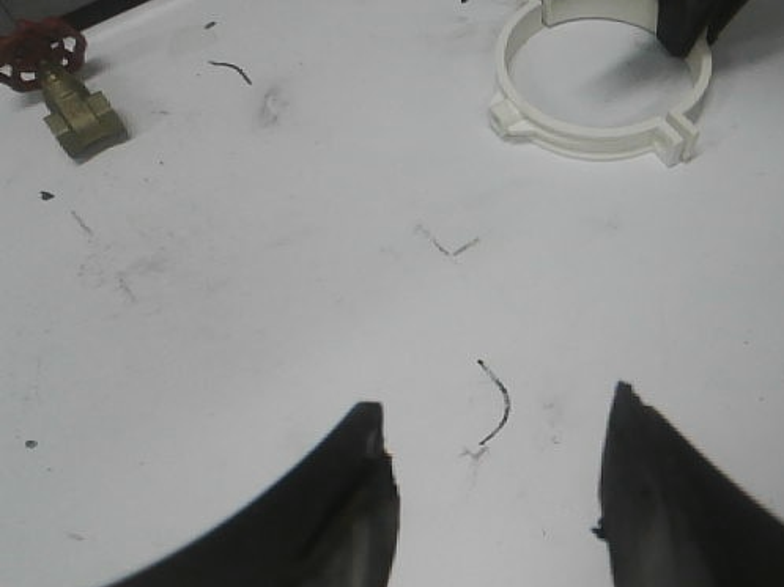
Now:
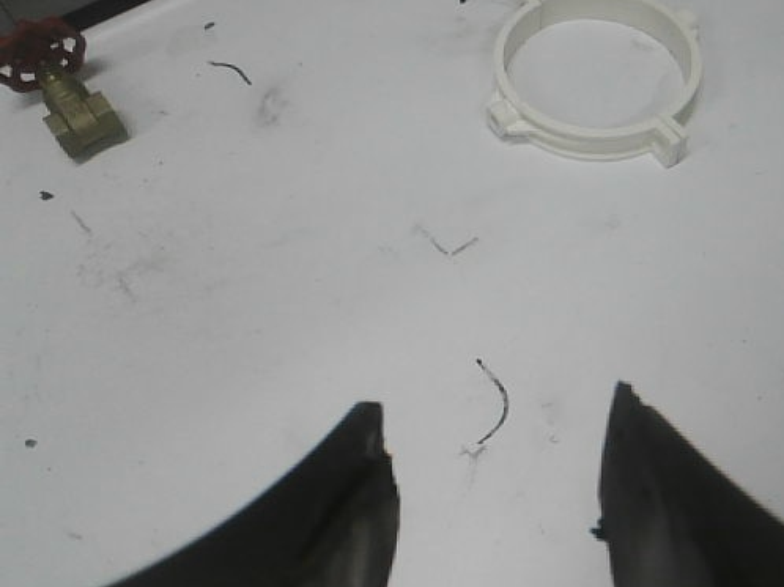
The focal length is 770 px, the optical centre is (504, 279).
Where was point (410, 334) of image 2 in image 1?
[411, 334]
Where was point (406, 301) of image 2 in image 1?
[408, 301]
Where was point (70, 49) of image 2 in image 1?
[70, 49]
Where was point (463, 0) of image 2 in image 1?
[464, 0]
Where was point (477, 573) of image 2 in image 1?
[479, 574]
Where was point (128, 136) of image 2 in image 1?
[128, 136]
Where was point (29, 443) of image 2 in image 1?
[29, 443]
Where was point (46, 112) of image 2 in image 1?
[46, 112]
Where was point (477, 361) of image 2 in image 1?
[479, 361]
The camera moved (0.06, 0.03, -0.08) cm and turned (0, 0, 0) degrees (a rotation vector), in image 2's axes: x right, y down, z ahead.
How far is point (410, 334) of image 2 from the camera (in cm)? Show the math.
Same point in image 1: (411, 334)
Lens distortion: small
With the camera's turn undone = (411, 334) rotated by (0, 0, 0) degrees = (411, 334)
Disparity in x = 411 - 410 = 1 px, too small to triangulate
Depth ≈ 37.4 cm
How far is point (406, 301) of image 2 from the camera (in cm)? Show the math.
Same point in image 1: (408, 301)
Lens distortion: small
With the camera's turn undone = (408, 301) rotated by (0, 0, 0) degrees = (408, 301)
Disparity in x = 408 - 406 = 2 px, too small to triangulate
Depth ≈ 38.4 cm
